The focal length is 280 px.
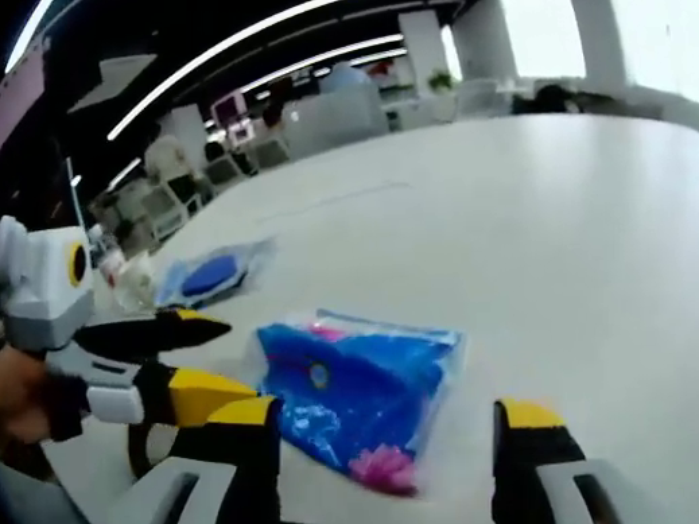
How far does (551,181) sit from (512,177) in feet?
0.21

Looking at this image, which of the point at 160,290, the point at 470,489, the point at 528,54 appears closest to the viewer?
the point at 470,489

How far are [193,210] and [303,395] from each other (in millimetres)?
2894

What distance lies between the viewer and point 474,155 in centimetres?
50.7

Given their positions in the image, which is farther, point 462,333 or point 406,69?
point 406,69

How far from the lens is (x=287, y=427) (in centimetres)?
15.5

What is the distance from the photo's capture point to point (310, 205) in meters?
0.52

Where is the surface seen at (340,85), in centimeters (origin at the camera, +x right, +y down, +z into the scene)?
(-12.2, -153.5, 215.1)

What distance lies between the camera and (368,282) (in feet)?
0.88

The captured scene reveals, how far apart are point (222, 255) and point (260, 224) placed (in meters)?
0.13

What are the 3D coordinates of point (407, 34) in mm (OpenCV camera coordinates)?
(910, -4256, 3983)

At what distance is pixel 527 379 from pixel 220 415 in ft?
0.53

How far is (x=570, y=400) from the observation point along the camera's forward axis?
11.0 centimetres

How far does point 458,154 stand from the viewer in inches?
21.22

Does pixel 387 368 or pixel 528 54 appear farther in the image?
pixel 528 54

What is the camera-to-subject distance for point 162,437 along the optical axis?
0.18 meters

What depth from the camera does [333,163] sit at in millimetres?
783

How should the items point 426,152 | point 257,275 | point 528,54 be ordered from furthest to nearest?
point 528,54
point 426,152
point 257,275

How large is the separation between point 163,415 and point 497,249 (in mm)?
291

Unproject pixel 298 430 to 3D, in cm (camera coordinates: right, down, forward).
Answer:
(-3.4, 10.1, 15.1)

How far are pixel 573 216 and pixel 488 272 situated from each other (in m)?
0.15

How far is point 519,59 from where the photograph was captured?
2771mm

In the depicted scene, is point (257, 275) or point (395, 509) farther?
point (257, 275)
